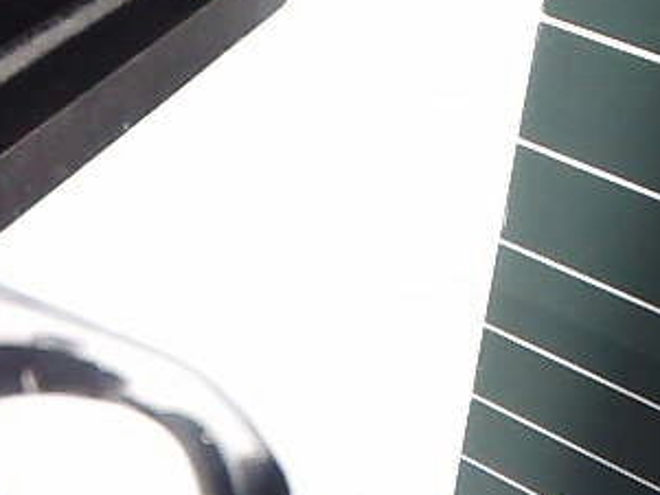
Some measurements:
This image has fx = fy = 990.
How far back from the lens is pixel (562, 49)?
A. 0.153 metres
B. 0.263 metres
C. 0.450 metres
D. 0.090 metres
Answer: C
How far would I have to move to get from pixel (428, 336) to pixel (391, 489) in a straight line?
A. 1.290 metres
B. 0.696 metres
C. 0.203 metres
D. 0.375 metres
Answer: C
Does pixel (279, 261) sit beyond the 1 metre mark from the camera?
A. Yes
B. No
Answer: B
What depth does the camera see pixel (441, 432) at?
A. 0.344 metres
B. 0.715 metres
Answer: B
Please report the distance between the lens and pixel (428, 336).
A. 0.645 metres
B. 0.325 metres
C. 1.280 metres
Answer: A
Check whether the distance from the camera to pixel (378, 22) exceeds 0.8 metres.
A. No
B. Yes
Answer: A
